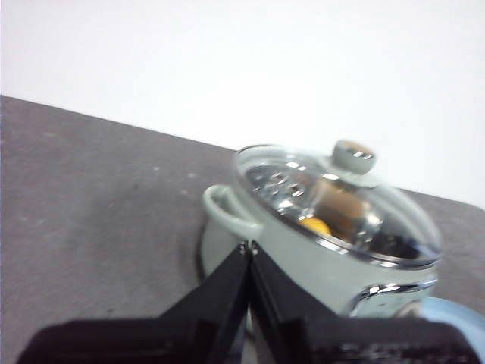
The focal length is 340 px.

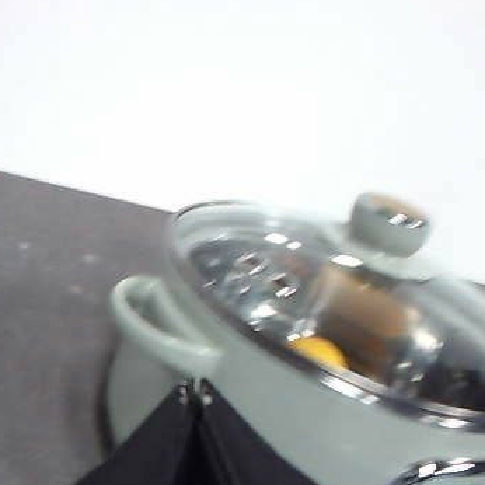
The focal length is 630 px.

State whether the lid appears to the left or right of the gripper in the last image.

Right.

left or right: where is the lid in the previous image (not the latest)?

Right.

